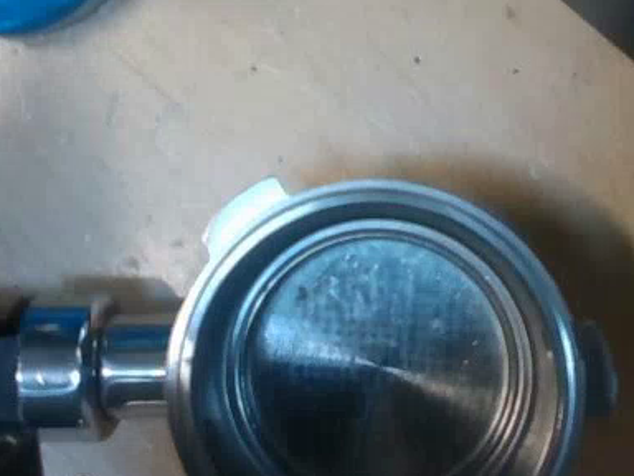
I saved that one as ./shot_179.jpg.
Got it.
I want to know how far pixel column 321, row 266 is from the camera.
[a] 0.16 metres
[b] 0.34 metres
a
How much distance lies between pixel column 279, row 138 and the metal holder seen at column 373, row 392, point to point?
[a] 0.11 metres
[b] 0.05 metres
b
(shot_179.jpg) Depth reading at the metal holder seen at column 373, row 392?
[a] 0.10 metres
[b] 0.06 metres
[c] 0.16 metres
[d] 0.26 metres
c
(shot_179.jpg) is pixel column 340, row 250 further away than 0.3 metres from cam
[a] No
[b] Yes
a
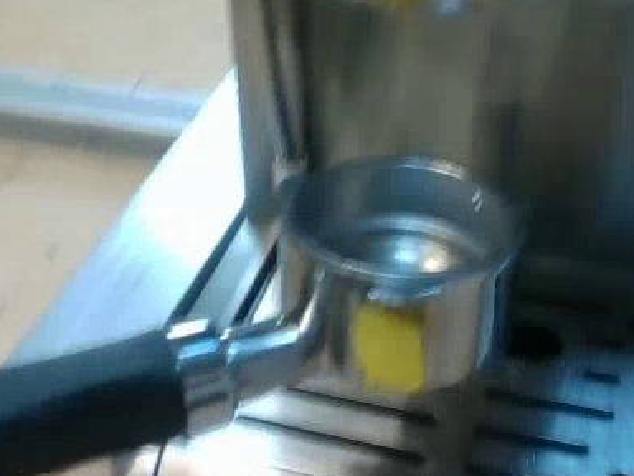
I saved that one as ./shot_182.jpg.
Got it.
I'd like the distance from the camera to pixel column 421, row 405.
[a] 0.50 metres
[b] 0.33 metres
b
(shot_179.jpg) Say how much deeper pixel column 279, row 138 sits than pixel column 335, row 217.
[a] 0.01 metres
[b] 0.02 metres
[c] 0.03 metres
c
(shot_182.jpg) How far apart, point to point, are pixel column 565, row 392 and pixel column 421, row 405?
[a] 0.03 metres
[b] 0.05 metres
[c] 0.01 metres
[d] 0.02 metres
b
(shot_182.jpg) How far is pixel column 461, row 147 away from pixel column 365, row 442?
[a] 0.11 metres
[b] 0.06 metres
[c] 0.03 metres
a
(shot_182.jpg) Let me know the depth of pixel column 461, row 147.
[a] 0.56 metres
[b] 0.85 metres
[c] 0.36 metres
c
